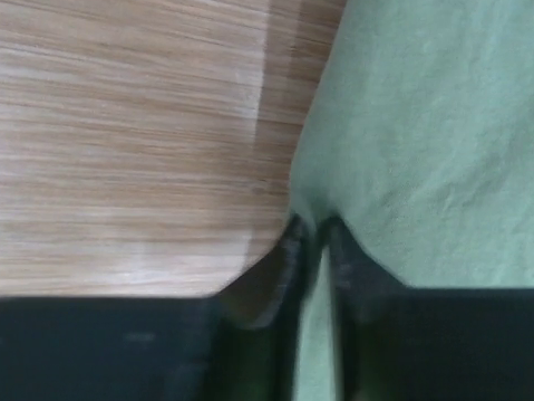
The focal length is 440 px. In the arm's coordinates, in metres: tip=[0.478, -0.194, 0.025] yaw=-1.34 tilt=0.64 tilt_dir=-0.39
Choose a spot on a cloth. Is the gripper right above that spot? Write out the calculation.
Cloth: pixel (491, 140)
Spot straight below the gripper: (312, 219)
Gap right in the picture ~ 0.073 m
Gap up in the picture ~ 0.021 m
Picture right, in the arm's axes = (cos(yaw), sin(yaw)) = (cos(-1.34), sin(-1.34)) = (0.229, -0.973)
Picture up, in the arm's axes = (-sin(yaw), cos(yaw)) = (0.973, 0.229)
Move = gap right * picture right + gap up * picture up = 0.073 * (0.229, -0.973) + 0.021 * (0.973, 0.229) = (0.037, -0.066) m
New position = tip + move = (0.478, -0.194) + (0.037, -0.066) = (0.515, -0.260) m
Length of the move = sqrt(0.037**2 + (-0.066)**2) = 0.076 m
Lined up (within 0.02 m)? 0.076 >= 0.02, so no
